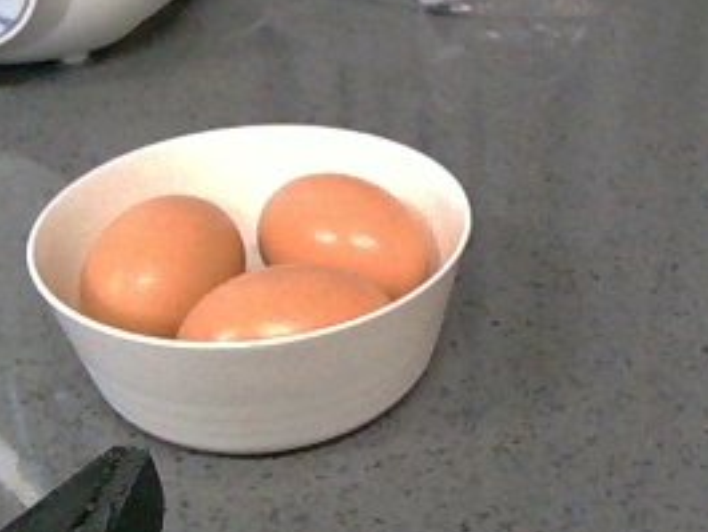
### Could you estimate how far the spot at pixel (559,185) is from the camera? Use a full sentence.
By my estimate, the spot at pixel (559,185) is 0.408 m from the camera.

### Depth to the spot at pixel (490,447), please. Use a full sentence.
The distance between the lens and the spot at pixel (490,447) is 0.282 m.

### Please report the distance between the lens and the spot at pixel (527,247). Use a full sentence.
The camera's distance to the spot at pixel (527,247) comes out to 0.370 m.

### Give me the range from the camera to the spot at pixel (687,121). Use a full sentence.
From the viewpoint of this photo, the spot at pixel (687,121) is 0.455 m away.

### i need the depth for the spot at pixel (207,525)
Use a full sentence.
Seen from the camera, the spot at pixel (207,525) lies at a depth of 0.266 m.

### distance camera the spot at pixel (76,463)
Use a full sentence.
The camera sees the spot at pixel (76,463) at a depth of 0.288 m.

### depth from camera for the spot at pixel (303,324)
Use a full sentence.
Seen from the camera, the spot at pixel (303,324) lies at a depth of 0.264 m.

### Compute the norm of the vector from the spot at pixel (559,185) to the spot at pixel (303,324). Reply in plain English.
Straight-line distance, the spot at pixel (559,185) to the spot at pixel (303,324): 0.177 m.

